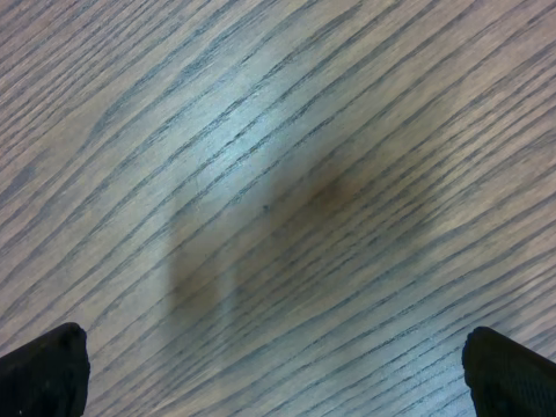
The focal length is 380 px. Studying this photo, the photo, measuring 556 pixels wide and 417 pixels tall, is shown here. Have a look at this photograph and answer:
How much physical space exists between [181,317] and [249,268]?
0.125ft

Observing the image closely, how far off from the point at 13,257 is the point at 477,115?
20.6 centimetres

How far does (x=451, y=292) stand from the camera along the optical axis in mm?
160

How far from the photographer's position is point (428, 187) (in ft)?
0.506

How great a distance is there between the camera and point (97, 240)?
0.163 metres

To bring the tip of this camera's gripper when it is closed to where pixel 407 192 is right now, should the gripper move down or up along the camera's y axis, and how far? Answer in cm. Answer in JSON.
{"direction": "up", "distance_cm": 4.1}

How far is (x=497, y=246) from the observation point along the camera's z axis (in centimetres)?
15.6

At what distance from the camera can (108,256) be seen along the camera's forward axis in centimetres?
16.4

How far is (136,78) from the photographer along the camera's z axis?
0.153 m

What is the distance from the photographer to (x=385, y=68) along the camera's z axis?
149 mm

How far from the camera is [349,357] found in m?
0.166

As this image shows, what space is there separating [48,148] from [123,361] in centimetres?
9.9

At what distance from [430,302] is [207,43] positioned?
143 millimetres

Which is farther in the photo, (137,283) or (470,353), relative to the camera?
(137,283)

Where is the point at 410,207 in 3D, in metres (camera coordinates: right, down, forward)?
(0.055, 0.000, 0.156)

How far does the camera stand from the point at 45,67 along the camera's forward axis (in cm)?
15.4

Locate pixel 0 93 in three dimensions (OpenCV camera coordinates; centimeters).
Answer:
(-11.5, -4.8, 15.6)

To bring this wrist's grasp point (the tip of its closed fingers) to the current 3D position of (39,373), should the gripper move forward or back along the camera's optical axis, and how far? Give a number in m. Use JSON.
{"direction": "back", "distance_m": 0.019}

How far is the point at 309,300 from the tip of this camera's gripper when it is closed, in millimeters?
69

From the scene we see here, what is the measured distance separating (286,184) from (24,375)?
0.353 ft

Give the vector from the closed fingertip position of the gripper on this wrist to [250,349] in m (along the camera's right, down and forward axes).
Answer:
(-0.014, 0.028, 0.072)

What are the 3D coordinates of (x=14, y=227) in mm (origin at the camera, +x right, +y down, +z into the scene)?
(-114, 8, 164)

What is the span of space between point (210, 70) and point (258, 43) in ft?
0.073
